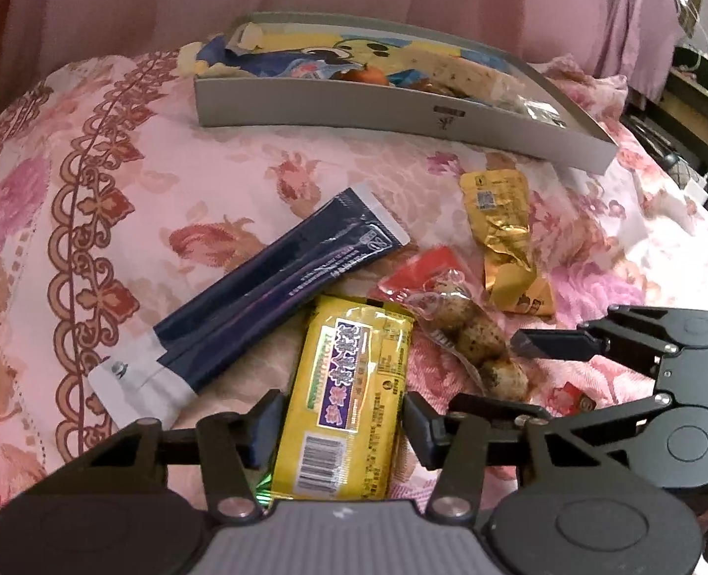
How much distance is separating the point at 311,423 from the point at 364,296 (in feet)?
0.25

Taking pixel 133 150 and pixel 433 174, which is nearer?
pixel 133 150

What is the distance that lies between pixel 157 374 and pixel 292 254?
3.36 inches

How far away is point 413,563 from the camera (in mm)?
44

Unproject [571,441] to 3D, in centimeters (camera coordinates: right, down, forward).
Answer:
(5.8, 3.9, 7.8)

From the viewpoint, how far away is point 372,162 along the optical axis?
213mm

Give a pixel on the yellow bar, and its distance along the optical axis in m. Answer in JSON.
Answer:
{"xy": [349, 399], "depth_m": 0.145}

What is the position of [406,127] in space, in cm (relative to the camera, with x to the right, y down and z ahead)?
(3.6, -10.8, 23.0)

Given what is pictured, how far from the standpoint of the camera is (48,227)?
13.7 cm

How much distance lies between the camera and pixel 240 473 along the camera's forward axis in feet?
0.22

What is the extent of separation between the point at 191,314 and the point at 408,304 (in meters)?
0.11

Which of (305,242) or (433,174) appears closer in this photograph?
(305,242)

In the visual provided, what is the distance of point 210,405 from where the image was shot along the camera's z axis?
0.466 feet

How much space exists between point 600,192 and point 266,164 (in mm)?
315

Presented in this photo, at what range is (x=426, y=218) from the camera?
215 mm

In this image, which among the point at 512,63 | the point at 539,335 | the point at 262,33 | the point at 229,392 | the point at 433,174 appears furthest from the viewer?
the point at 512,63

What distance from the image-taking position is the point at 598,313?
0.24m

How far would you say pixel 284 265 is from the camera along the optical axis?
17.4 centimetres
